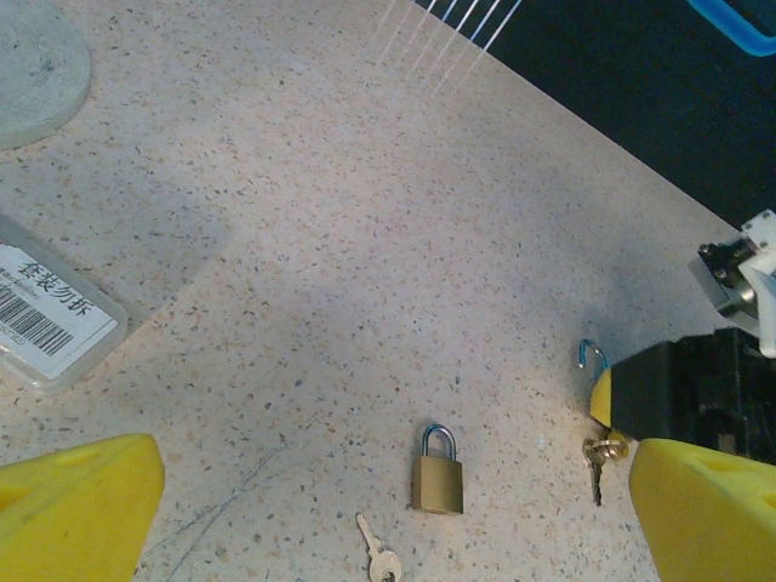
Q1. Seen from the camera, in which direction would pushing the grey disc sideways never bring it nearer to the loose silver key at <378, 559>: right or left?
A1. left

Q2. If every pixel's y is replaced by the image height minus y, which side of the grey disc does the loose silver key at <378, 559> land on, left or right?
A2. right

